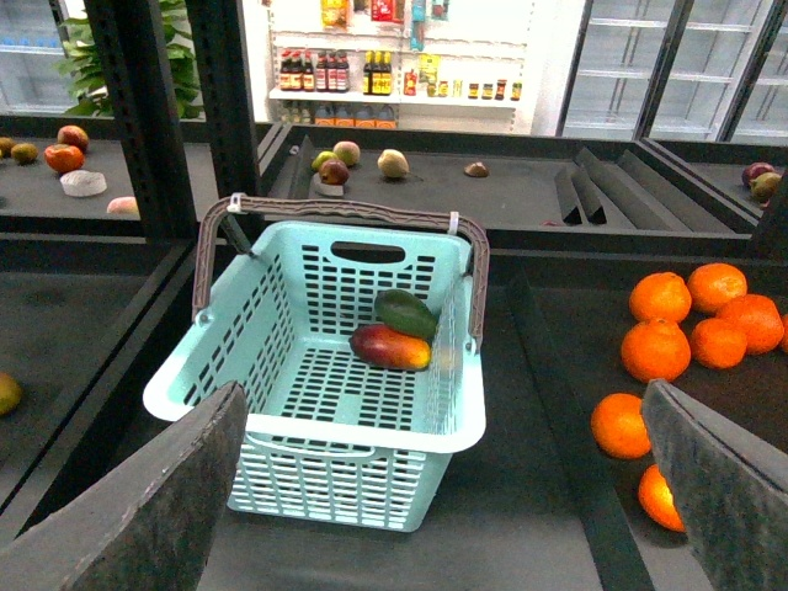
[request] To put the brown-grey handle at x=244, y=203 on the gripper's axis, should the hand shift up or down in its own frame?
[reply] Down
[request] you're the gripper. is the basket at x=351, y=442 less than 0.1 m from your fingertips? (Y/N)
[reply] N
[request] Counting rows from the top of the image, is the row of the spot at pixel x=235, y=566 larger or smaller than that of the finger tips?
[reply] Larger
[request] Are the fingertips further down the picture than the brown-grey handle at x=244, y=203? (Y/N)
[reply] Y
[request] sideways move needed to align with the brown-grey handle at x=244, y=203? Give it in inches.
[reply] Left 6.1 in
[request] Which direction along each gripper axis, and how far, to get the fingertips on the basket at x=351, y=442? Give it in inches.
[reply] Left 1.7 in, down 8.5 in and forward 7.7 in
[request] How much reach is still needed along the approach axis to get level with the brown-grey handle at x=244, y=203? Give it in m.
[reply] ~0.387 m
